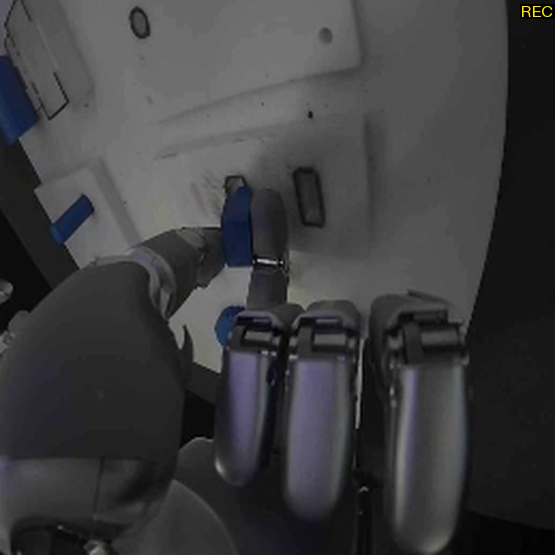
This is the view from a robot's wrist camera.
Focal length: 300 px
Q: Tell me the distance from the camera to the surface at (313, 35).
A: 0.088 m.
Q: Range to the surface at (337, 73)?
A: 0.100 m.
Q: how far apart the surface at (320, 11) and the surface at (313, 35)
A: 0.007 m.
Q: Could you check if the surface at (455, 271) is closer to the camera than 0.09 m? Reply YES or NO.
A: NO.
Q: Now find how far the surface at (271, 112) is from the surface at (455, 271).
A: 0.101 m.
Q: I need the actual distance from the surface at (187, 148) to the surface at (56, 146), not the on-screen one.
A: 0.171 m.
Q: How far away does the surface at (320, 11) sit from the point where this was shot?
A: 0.082 m.
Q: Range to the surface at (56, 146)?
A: 0.208 m.
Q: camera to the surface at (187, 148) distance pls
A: 0.145 m.
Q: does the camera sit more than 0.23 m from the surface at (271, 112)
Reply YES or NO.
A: NO.
